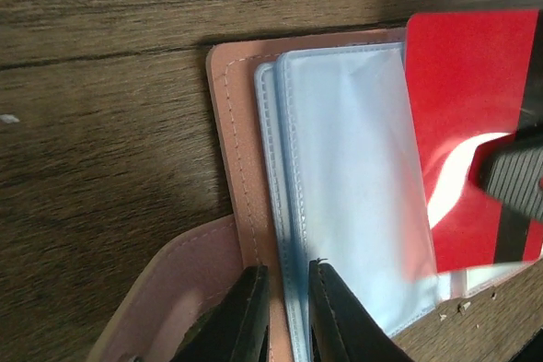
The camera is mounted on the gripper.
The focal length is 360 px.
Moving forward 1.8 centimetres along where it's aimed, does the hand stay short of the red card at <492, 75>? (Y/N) Y
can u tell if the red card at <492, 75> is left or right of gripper right
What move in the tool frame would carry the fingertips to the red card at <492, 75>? 5.9 centimetres to the right, 4.9 centimetres up and 3.3 centimetres forward
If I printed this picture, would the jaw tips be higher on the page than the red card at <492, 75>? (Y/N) N
